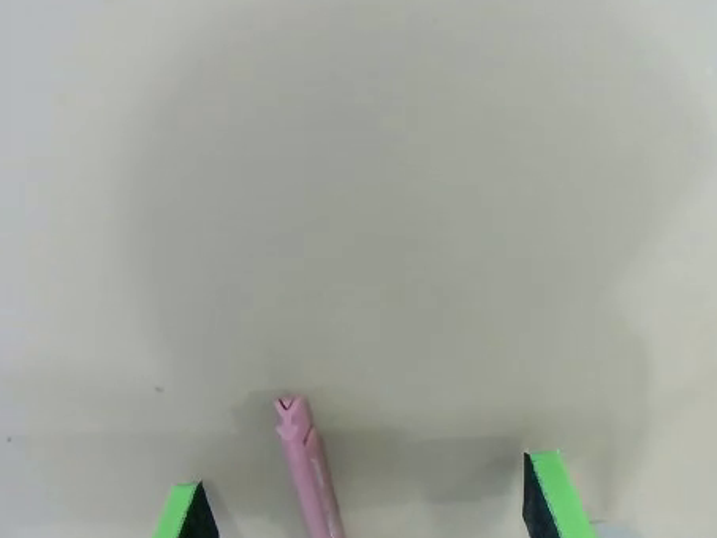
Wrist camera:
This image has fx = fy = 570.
What's the depth to the spot at column 410, row 181?
0.119m.
What's the distance between the reddish-brown pen at column 325, row 537 and the spot at column 238, row 276?
0.081m.
Can you tell me whether the reddish-brown pen at column 325, row 537 or the spot at column 512, row 284 is closer to the camera?
The spot at column 512, row 284.
Measure how far the spot at column 64, row 494 and the spot at column 556, row 83 are from each other.
0.176m.
